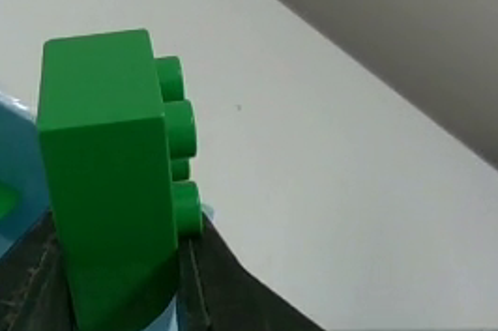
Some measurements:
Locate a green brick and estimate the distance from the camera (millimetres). (x=103, y=146), 111 mm
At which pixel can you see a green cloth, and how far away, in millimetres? Not found.
